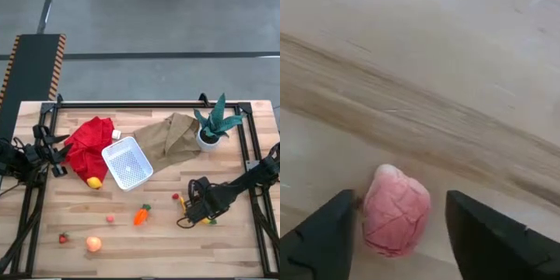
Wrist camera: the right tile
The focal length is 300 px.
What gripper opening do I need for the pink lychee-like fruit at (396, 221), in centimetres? That'd be about 2.2 centimeters.
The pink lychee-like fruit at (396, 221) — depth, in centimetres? Roughly 9.8 centimeters from the viewpoint.
